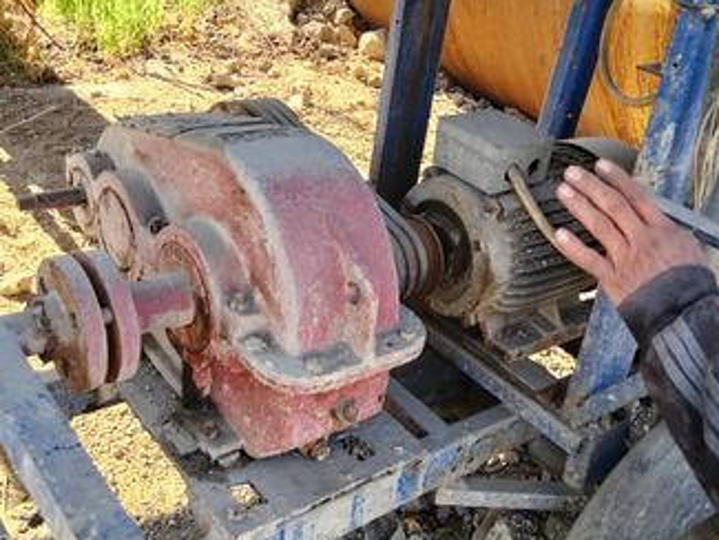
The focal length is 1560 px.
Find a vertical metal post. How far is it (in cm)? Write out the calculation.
Position in the image: (664, 180)
Edges: (589, 397), (709, 12)
Span in the image = √((709 − 589)² + (397 − 12)²) = 403 px
Physical span ≈ 52.3 cm
Distance = focal length × physical span / span in the image = 1560 × 52.3 / 403 = 202.5 cm
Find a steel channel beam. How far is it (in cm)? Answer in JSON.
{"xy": [350, 505], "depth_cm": 200.2}
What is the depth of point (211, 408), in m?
2.016
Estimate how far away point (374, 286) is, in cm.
187.8
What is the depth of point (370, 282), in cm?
187.3
